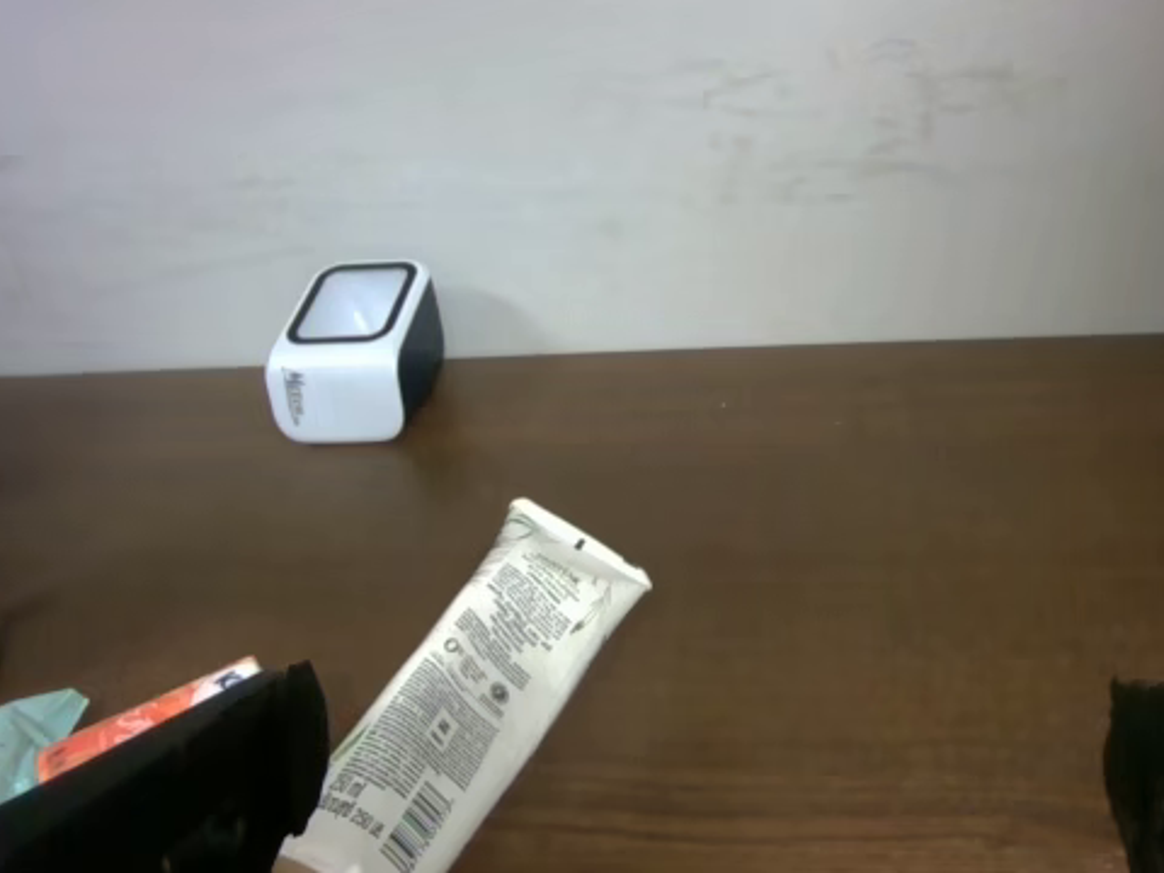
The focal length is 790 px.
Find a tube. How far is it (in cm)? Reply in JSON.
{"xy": [430, 755], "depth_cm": 25.4}
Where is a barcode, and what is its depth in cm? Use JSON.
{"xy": [420, 823], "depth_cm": 23.9}
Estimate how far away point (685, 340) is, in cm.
63.8
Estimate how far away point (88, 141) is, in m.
0.58
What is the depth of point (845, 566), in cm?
38.7
